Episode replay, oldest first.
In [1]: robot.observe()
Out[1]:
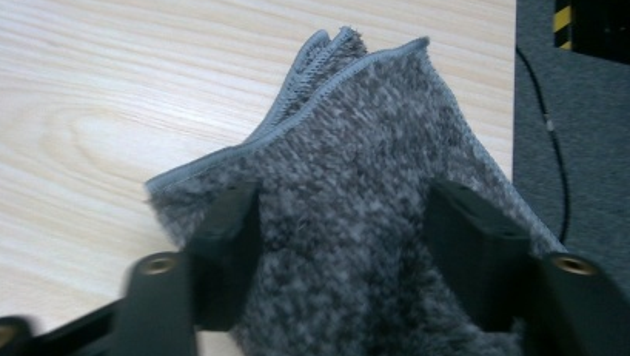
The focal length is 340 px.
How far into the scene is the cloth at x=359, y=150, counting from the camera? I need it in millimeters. about 155 millimetres
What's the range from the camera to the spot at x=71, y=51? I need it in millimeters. about 183 millimetres
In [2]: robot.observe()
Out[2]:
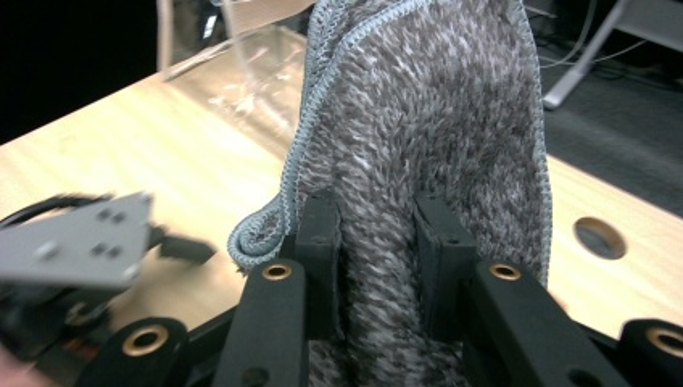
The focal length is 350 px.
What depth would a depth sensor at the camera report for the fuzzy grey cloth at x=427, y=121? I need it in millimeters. about 99 millimetres
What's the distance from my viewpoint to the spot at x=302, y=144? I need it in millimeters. about 104 millimetres
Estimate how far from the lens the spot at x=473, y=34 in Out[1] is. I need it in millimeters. about 200 millimetres
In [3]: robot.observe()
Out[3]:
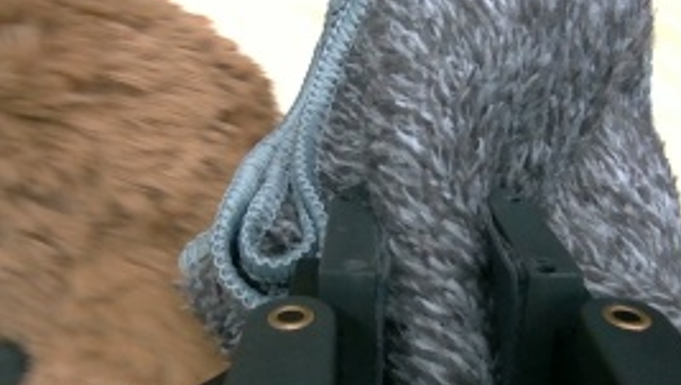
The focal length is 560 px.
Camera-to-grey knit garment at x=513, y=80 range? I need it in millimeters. about 90 millimetres
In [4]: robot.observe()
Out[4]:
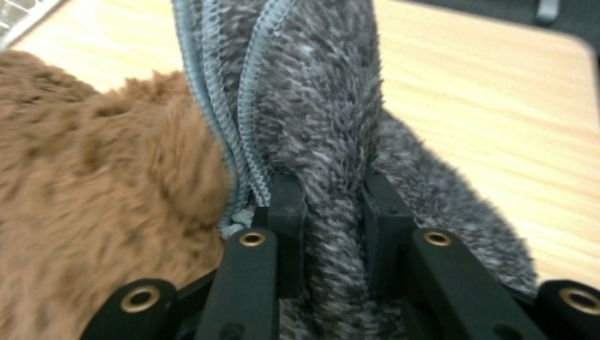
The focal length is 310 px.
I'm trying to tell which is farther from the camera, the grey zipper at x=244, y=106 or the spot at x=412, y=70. the spot at x=412, y=70
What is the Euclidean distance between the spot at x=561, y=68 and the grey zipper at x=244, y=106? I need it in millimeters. about 334 millimetres
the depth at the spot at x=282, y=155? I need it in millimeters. about 93 millimetres
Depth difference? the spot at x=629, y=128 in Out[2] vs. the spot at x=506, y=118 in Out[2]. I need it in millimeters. about 1375 millimetres
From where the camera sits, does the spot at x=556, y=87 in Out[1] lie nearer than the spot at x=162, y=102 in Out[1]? nope
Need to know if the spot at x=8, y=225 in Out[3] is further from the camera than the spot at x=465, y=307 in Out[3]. yep
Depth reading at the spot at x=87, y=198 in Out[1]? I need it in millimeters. about 149 millimetres
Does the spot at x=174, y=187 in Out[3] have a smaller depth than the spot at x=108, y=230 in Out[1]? yep
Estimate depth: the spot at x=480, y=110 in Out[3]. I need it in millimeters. about 87 millimetres
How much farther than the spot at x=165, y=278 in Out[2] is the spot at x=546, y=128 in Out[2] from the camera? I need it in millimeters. about 1154 millimetres
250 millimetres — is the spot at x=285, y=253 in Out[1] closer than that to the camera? yep
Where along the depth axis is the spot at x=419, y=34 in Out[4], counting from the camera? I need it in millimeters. about 311 millimetres
